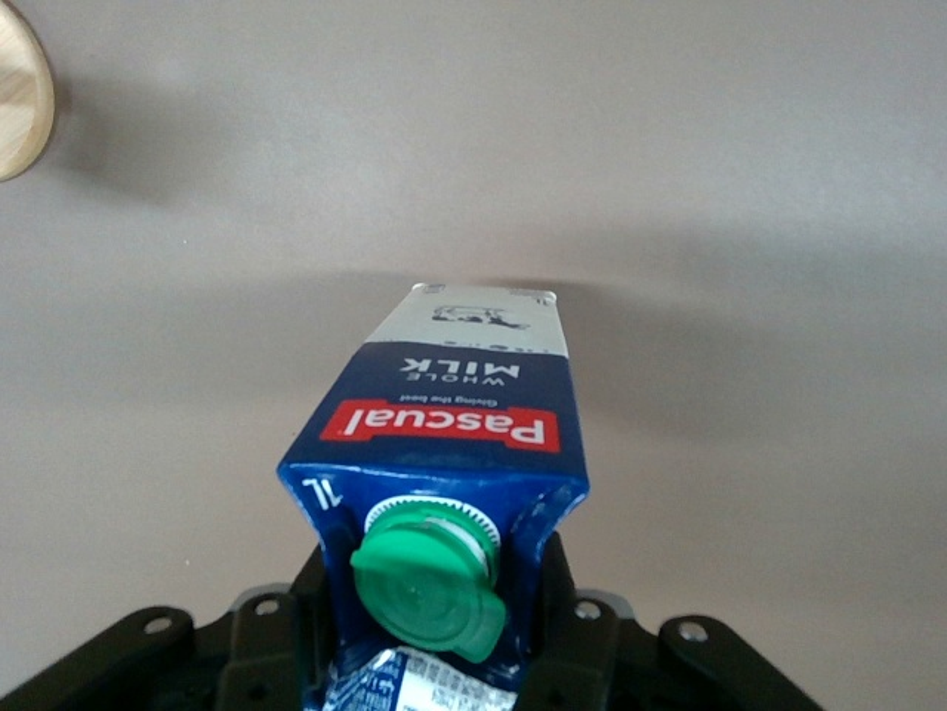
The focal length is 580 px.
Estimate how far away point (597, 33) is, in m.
0.370
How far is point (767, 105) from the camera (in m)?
0.378
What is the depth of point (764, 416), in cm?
43.4
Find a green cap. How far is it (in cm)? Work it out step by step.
Location: (425, 562)
Endpoints: (363, 540), (506, 612)
Size in the image = √((506 - 363)² + (612 - 540)²) = 160 px
Physical size ≈ 3.5 cm
Depth = focal length × physical size / size in the image = 580 × 3.5 / 160 = 12.7 cm
